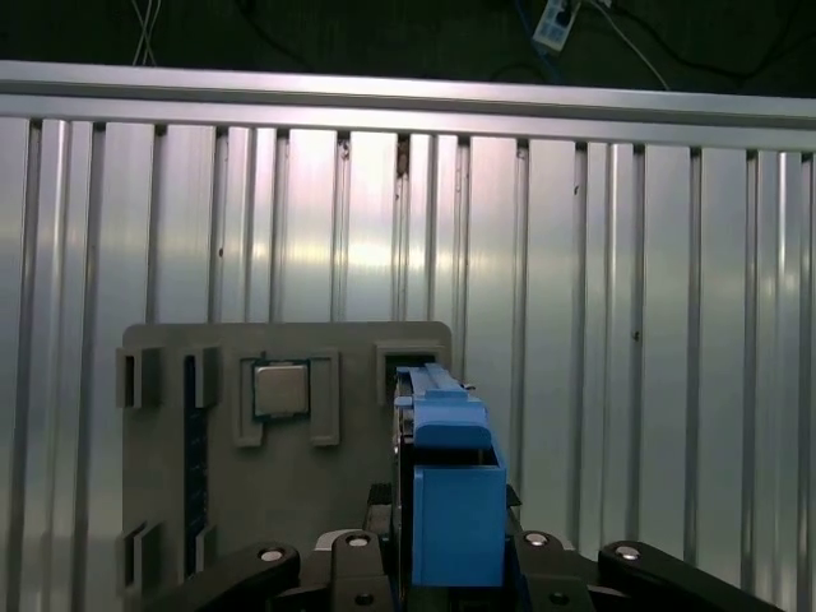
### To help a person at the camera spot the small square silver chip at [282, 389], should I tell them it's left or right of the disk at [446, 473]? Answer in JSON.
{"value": "left"}

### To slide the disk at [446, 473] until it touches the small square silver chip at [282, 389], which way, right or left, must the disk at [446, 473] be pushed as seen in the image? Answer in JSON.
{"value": "left"}

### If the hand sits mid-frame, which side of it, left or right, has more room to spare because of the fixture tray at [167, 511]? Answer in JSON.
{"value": "right"}

